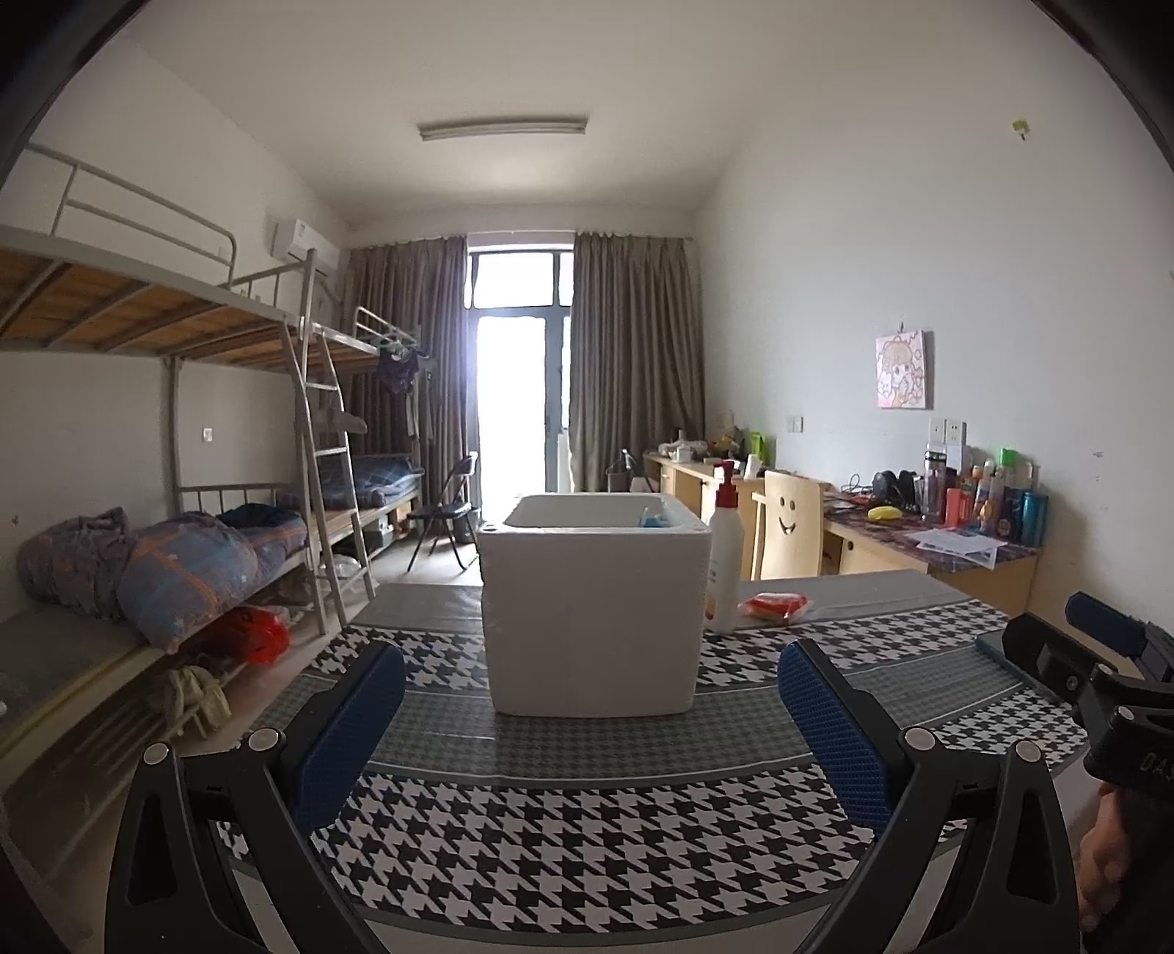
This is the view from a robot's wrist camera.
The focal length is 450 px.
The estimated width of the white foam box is 0.168 m.
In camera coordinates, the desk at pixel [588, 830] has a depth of 0.228 m.
